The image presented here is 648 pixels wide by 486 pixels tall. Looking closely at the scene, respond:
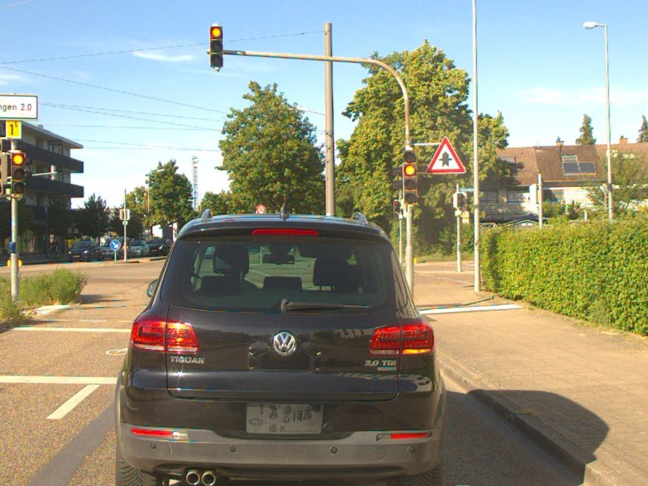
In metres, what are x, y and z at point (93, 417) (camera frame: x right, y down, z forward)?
(-2.02, 1.45, 8.13)

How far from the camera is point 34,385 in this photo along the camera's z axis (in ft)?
31.6

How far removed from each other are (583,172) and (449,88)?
2665 centimetres

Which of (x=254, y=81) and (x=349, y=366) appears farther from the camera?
(x=254, y=81)

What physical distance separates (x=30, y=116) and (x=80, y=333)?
6.11 meters

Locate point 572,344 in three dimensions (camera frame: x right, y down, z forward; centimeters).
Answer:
(336, 131, 1271)

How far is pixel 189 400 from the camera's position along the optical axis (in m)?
4.56

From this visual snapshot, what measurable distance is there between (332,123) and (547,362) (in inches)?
1636

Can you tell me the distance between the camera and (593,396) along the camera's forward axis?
864 centimetres

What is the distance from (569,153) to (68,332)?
6598 cm

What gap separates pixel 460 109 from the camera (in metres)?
51.1

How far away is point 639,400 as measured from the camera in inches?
325

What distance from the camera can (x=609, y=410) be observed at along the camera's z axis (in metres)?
7.92

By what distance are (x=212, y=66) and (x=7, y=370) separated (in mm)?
9960

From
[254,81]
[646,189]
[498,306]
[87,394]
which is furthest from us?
[254,81]

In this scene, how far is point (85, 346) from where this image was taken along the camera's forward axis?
43.0ft

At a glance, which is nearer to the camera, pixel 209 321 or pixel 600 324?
pixel 209 321

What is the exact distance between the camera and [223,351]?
4.68 metres

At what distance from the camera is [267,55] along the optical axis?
19.6 m

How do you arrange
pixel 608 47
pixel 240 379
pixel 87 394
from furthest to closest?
pixel 608 47, pixel 87 394, pixel 240 379

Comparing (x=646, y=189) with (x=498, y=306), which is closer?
(x=498, y=306)

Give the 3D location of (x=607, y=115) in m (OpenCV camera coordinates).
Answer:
(9.61, -4.15, 31.80)

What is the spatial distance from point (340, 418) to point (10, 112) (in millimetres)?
16045
